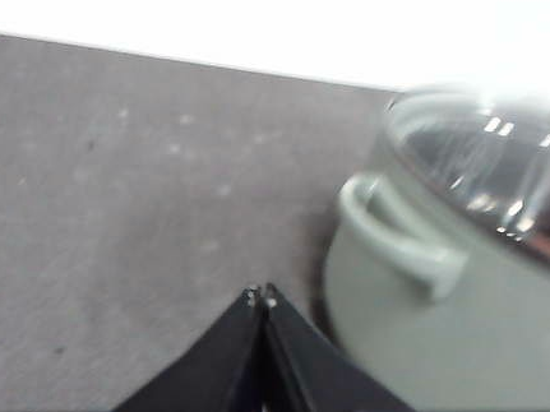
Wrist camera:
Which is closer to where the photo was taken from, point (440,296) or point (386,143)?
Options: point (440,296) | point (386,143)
point (440,296)
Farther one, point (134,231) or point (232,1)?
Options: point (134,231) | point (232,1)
point (232,1)
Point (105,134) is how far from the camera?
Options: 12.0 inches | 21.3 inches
21.3 inches
